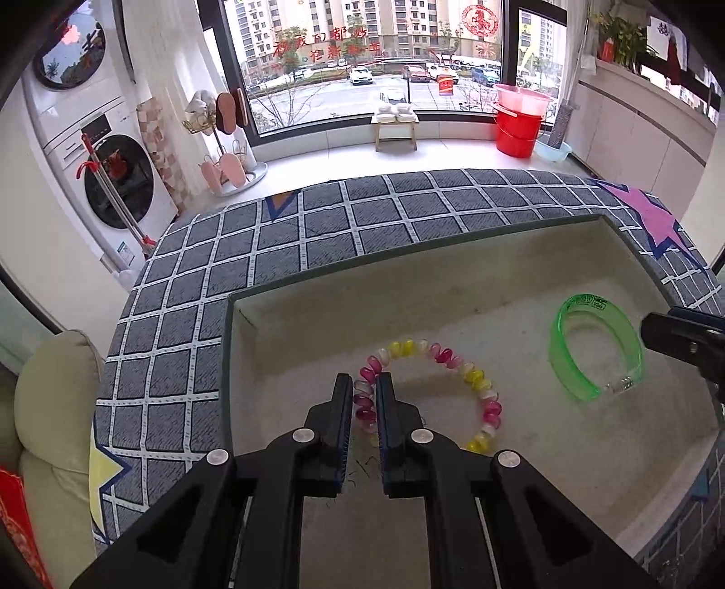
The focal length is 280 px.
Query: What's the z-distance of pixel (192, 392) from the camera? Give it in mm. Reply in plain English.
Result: In this image, the depth of pixel (192, 392) is roughly 151 mm.
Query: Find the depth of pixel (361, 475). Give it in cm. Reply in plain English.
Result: The distance from the camera to pixel (361, 475) is 11.5 cm.
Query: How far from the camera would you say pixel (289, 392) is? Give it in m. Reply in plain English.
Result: The range from the camera to pixel (289, 392) is 0.144 m.
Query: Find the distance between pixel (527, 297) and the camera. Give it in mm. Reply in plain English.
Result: The distance from the camera to pixel (527, 297) is 163 mm.
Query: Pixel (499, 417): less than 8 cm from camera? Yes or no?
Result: no
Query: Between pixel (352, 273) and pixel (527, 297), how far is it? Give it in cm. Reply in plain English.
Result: The vector from pixel (527, 297) to pixel (352, 273) has a length of 11.5 cm.
